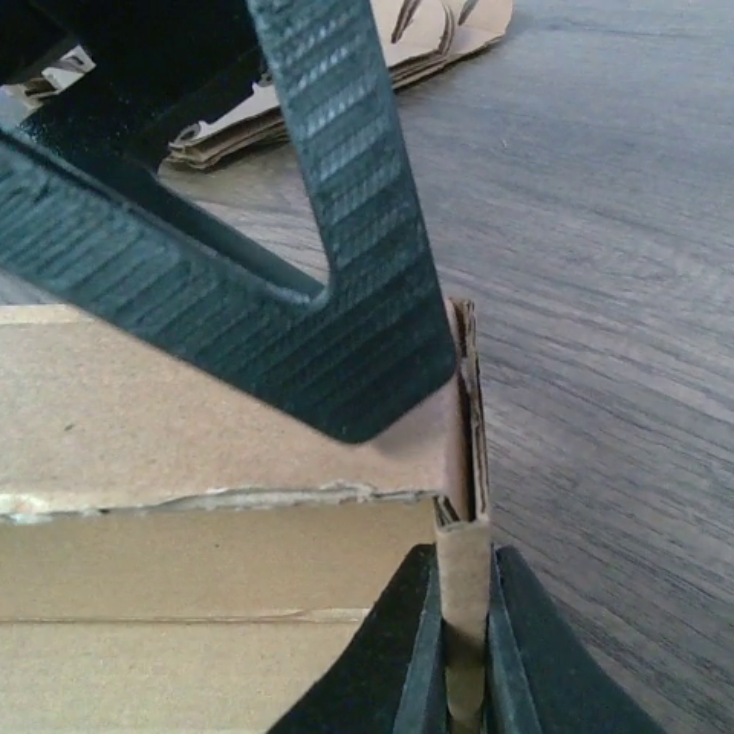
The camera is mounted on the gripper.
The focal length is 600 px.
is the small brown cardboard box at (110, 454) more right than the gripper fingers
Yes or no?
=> no
